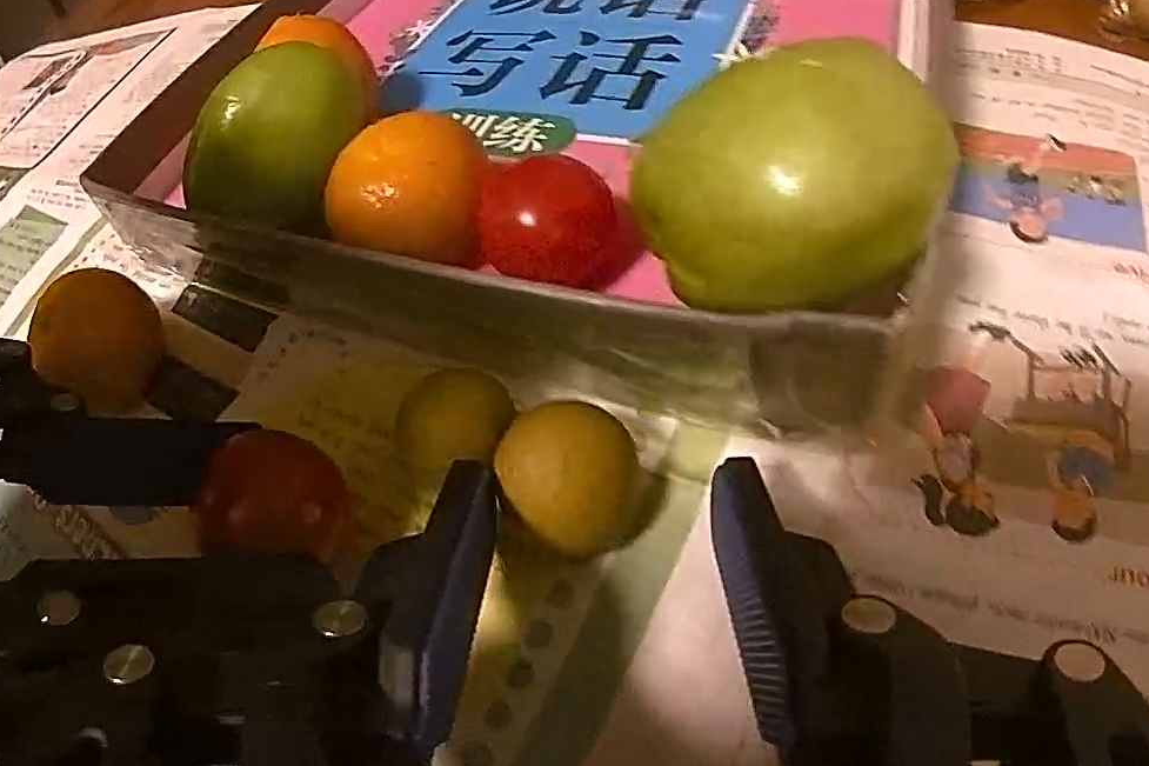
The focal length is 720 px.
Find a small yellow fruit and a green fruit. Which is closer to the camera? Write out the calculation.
Small yellow fruit: pixel (566, 459), depth ≈ 11.5 cm
Green fruit: pixel (794, 184), depth ≈ 9.1 cm
Comparison: 9.1 < 11.5
Answer: green fruit
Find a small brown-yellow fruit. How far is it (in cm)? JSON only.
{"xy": [95, 338], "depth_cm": 14.7}
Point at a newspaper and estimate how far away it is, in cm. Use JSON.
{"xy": [1128, 332], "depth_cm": 13.3}
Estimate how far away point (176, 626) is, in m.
0.09
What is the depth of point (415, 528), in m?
0.13
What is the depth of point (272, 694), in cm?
6.2
